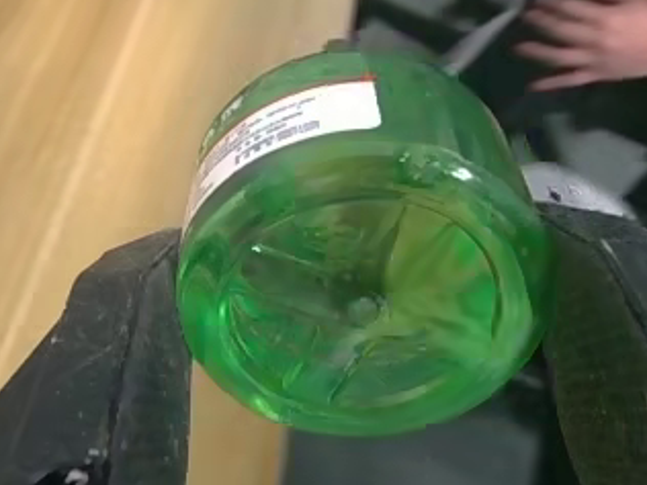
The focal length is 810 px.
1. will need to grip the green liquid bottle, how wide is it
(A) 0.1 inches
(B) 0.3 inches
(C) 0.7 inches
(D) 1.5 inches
(D) 1.5 inches
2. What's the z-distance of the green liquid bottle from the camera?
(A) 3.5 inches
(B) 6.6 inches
(A) 3.5 inches
